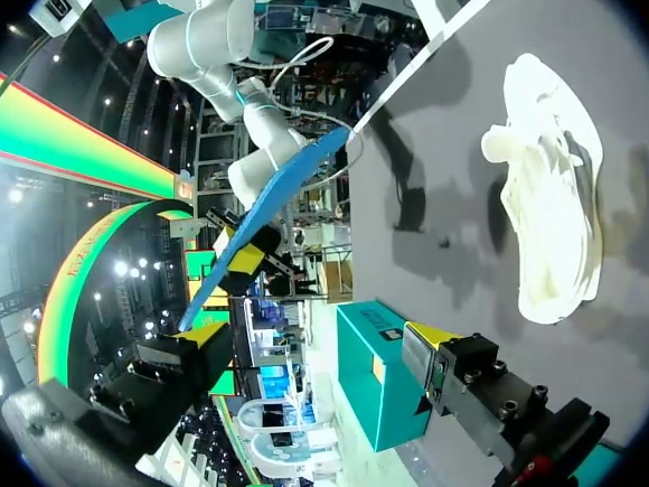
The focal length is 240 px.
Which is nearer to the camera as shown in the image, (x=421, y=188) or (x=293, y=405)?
(x=421, y=188)

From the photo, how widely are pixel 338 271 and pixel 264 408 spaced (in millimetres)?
4466

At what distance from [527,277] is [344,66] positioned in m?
2.87

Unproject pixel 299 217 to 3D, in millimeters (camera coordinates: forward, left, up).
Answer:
(2389, 256, 261)

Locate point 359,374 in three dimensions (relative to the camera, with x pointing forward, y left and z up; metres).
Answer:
(0.760, -0.126, -0.475)

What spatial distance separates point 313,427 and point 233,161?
571.9 centimetres

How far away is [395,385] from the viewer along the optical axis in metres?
0.39

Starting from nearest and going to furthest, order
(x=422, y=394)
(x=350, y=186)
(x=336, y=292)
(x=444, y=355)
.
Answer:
(x=444, y=355)
(x=422, y=394)
(x=350, y=186)
(x=336, y=292)

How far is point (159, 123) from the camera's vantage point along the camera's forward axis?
15.735 ft

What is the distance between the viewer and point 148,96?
4.07m

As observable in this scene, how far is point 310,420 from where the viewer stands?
4608mm

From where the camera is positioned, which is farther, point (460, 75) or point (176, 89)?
point (176, 89)

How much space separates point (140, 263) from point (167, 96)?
4.76 meters

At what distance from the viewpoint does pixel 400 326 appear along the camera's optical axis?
0.53m

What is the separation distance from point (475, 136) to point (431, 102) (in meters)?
0.15

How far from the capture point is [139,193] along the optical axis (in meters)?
4.10

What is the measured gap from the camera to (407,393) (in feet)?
1.30

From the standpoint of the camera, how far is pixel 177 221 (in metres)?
6.20

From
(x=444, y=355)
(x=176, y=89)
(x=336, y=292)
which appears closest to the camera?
(x=444, y=355)

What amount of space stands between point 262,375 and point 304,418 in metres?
2.21

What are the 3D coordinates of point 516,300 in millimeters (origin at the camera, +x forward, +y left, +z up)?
(247, -272, -82)

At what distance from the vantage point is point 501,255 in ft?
0.92

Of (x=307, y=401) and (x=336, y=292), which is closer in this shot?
(x=336, y=292)
